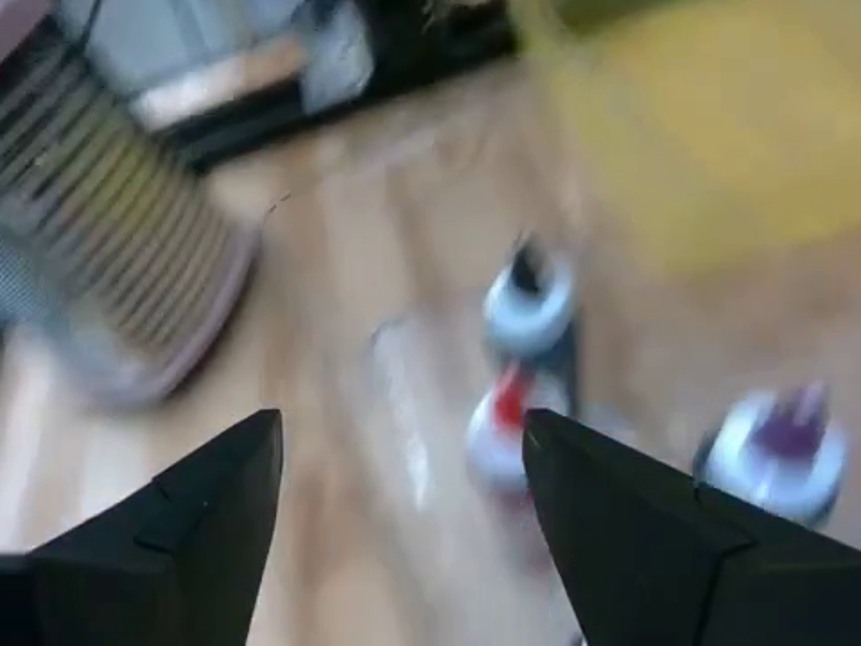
In the approach direction, what's the distance between the fingertips and the bottle near column 772, row 458? (in millimetres) Leave out the unit.
Answer: 27
What direction, left or right, puts the gripper in line with the bottle near column 772, row 458?
Answer: right
Up or down relative to the camera picture to get the arm pointing at the bottle near column 772, row 458?
Answer: down
